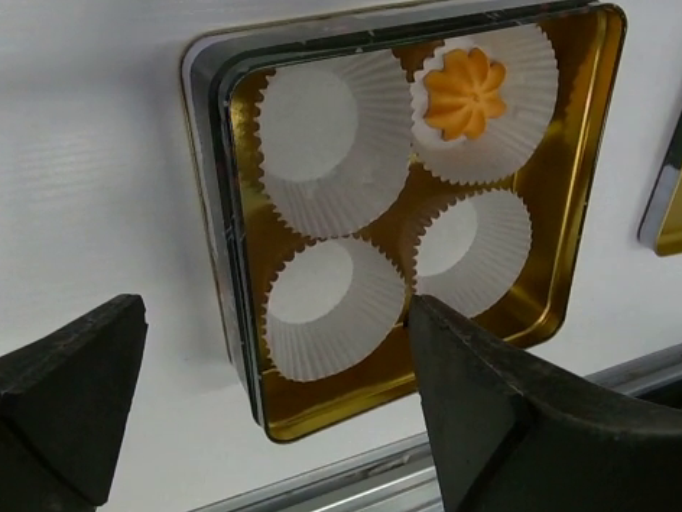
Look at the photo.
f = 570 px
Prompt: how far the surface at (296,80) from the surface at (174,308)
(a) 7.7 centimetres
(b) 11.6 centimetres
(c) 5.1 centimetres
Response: b

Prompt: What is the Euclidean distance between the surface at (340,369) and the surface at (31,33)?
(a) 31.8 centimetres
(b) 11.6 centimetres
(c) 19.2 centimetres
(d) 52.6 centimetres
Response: c

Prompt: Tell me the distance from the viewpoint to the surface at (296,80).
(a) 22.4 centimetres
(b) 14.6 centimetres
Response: a

